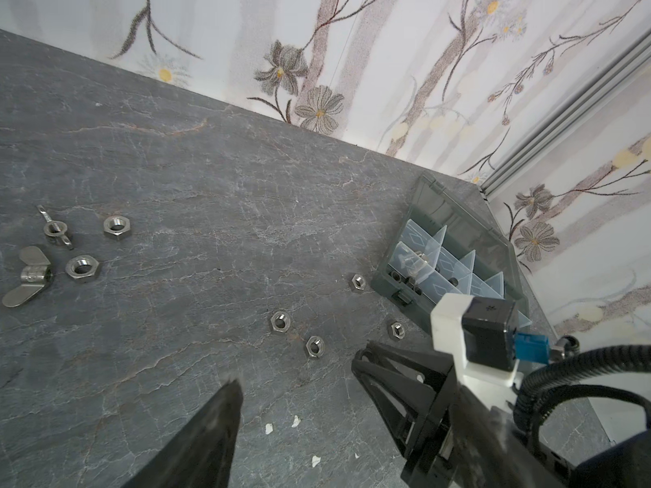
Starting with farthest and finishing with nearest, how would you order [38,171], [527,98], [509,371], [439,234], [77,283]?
[527,98] > [439,234] > [38,171] > [77,283] > [509,371]

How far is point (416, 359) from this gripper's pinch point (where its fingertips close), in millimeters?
162

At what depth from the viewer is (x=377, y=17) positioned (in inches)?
18.56

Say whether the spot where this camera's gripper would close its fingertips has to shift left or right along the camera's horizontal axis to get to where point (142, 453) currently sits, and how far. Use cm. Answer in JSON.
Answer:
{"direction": "left", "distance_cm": 16.3}

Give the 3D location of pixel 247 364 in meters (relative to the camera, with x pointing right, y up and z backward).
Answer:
(-0.085, -0.126, -0.315)

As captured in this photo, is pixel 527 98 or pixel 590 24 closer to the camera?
pixel 590 24

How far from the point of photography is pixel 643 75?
54.0 centimetres

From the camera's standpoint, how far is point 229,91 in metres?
0.536

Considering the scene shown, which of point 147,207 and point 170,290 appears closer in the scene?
point 170,290

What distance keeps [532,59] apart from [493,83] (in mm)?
83

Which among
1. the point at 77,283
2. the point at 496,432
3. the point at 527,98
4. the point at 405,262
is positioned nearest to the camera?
the point at 496,432

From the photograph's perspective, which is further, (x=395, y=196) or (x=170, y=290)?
(x=395, y=196)

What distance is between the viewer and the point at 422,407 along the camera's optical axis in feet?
0.661

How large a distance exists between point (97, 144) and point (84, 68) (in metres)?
0.150

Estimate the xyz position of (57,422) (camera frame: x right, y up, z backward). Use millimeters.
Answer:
(-216, -136, -242)

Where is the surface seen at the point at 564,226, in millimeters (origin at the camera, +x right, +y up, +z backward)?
(618, 43, -654)

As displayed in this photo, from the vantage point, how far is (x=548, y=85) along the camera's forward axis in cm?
61.0

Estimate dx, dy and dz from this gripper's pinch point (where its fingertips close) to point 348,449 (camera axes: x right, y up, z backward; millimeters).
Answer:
(21, -168, -214)

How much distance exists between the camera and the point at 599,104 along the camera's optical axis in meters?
0.605

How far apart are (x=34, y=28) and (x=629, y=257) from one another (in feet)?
3.742

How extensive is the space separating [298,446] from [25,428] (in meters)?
0.225

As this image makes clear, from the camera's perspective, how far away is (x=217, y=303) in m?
0.335

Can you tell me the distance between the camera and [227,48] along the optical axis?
0.484 m

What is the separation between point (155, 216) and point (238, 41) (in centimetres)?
32.3

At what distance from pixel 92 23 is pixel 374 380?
616 mm

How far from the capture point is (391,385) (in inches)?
8.77

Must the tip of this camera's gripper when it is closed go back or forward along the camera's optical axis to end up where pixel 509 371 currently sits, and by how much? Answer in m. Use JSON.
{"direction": "forward", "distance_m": 0.057}
